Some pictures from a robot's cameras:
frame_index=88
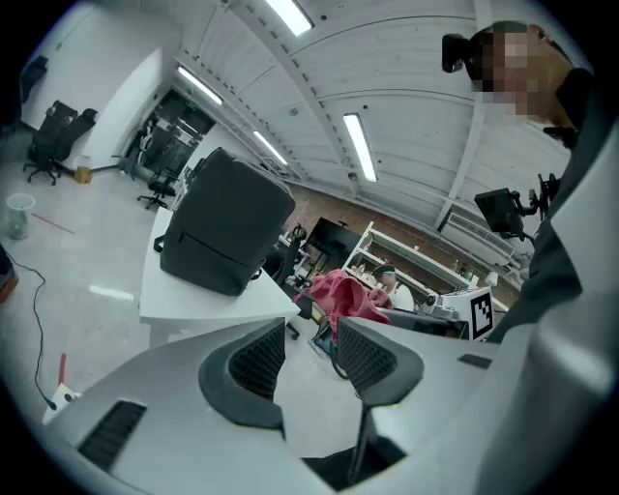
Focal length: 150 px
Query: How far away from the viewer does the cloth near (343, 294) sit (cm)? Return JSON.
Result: {"answer_cm": 17}
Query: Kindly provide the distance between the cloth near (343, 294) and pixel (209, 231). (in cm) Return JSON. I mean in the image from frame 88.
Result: {"answer_cm": 37}
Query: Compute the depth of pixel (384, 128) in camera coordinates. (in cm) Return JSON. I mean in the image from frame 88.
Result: {"answer_cm": 158}
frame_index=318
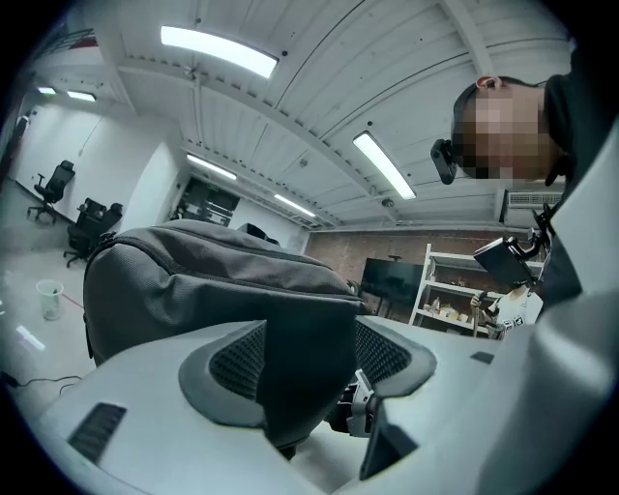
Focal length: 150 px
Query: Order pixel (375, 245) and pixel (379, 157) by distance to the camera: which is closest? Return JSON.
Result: {"answer": "pixel (379, 157)"}
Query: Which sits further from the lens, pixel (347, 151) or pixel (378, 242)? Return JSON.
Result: {"answer": "pixel (378, 242)"}
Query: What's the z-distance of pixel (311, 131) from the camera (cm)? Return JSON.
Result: {"answer_cm": 178}
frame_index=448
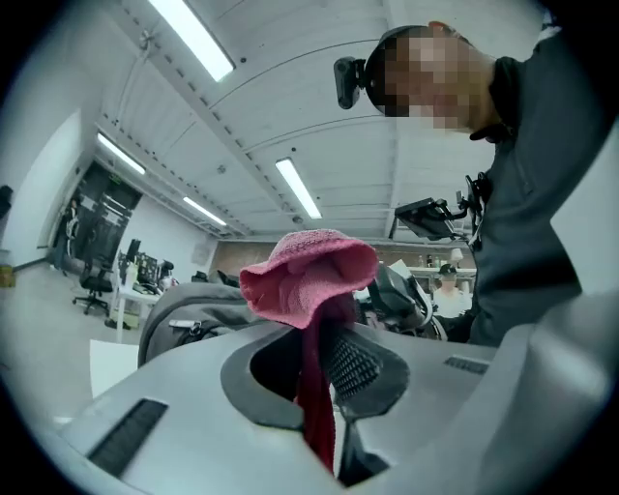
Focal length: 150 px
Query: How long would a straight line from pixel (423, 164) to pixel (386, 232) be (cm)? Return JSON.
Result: {"answer_cm": 169}
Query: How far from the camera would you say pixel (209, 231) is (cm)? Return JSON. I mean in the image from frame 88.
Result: {"answer_cm": 35}
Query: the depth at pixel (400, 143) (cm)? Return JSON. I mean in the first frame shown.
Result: {"answer_cm": 165}
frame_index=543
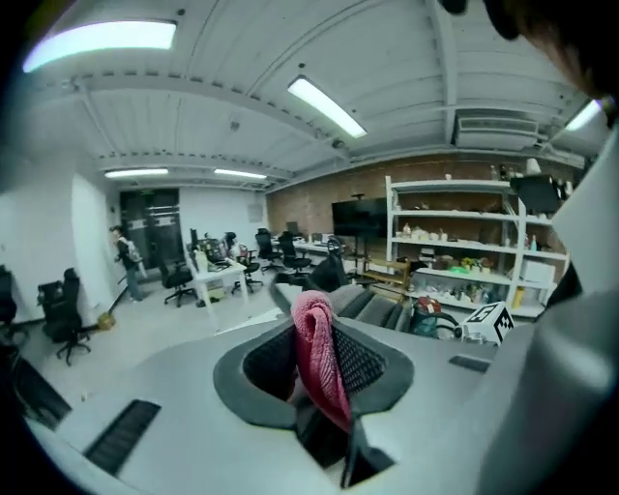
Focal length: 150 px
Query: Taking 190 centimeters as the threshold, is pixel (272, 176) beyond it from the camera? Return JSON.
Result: {"answer": true}
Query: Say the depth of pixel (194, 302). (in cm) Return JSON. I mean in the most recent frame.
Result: {"answer_cm": 220}
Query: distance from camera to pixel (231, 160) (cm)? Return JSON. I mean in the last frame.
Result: {"answer_cm": 301}
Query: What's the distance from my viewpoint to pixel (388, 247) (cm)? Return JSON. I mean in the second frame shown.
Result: {"answer_cm": 324}
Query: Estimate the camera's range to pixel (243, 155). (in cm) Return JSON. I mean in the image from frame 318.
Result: {"answer_cm": 274}
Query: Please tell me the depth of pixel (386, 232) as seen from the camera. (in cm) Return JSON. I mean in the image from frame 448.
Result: {"answer_cm": 302}
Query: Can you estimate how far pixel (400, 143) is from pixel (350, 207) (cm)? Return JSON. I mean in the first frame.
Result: {"answer_cm": 219}
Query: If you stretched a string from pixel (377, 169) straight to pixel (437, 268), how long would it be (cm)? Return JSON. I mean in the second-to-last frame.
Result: {"answer_cm": 197}
